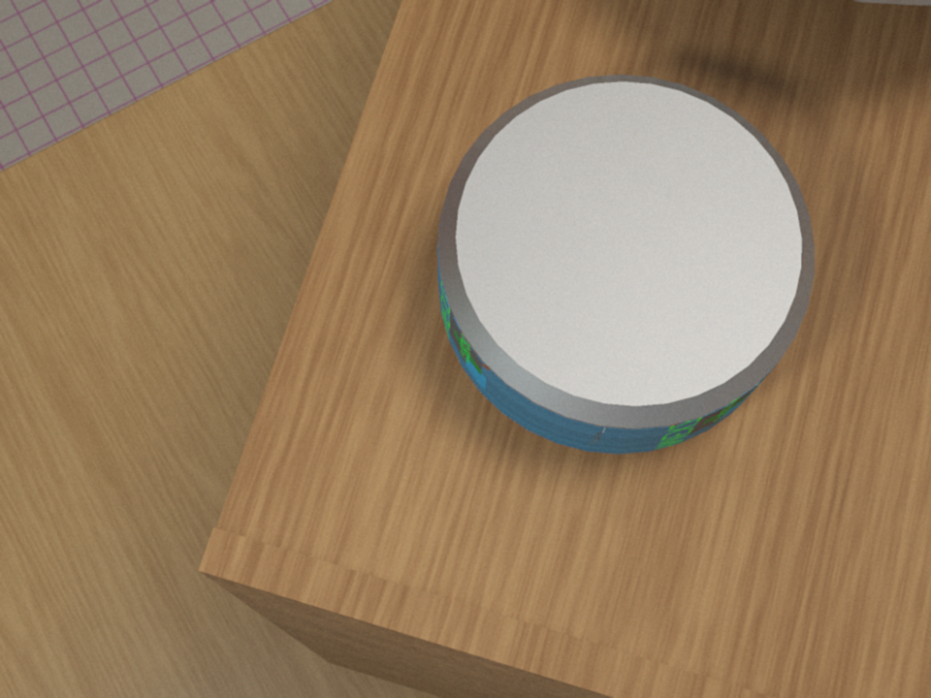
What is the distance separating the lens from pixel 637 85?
1.013ft

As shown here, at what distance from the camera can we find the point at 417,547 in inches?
12.33

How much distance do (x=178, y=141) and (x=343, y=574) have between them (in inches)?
18.53

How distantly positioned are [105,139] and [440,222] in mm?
477

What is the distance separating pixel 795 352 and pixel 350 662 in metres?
0.305

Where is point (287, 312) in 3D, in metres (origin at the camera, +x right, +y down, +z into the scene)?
(-0.094, -0.019, 0.705)

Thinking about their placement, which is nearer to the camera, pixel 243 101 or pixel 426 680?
pixel 426 680

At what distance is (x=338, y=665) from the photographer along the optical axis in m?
0.649

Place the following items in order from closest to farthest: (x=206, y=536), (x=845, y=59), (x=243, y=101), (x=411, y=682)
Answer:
(x=845, y=59) < (x=411, y=682) < (x=206, y=536) < (x=243, y=101)

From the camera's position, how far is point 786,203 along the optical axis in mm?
301

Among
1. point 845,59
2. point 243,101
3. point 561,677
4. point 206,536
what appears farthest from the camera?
point 243,101

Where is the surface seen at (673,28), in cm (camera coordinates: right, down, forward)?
(5.5, -8.4, 35.3)

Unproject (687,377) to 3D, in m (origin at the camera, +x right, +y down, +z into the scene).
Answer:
(0.048, 0.006, 0.289)

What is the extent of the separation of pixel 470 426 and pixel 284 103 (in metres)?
0.457

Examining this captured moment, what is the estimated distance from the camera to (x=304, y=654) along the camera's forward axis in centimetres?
65.5

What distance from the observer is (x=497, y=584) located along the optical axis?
12.24 inches

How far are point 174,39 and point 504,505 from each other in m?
1.224

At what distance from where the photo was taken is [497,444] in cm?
32.0

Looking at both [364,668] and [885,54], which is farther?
[364,668]

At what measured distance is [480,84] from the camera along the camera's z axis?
1.139 feet

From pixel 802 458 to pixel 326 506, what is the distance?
11.4 centimetres

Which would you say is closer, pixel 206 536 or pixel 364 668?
pixel 364 668

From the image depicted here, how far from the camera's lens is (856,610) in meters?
0.310
